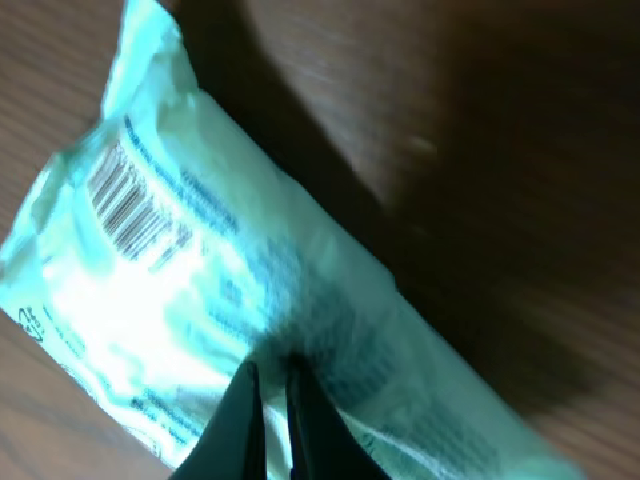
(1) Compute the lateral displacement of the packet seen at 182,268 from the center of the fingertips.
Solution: Left by 0.6 inches
